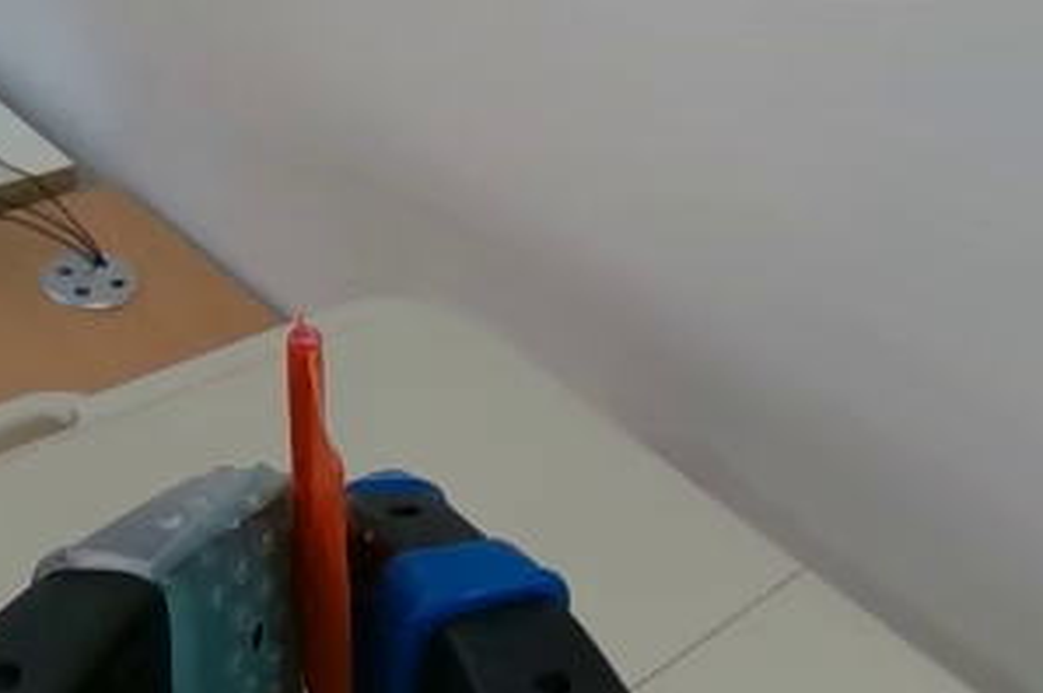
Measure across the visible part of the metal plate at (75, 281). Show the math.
Actual size ~ 7.1 cm
Edges: (43, 274), (133, 287)
Size in the image = sqrt((133 - 43)**2 + (287 - 274)**2) = 91 px
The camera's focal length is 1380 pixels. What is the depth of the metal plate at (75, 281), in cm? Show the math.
Distance = focal length * actual size / size in the image = 1380 * 7.1 / 91 = 107.7 cm
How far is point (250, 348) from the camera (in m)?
0.693
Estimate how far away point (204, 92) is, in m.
1.034
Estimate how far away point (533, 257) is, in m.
0.852
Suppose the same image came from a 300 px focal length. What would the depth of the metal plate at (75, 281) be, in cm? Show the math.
Distance = focal length * actual size / size in the image = 300 * 7.1 / 91 = 23.4 cm
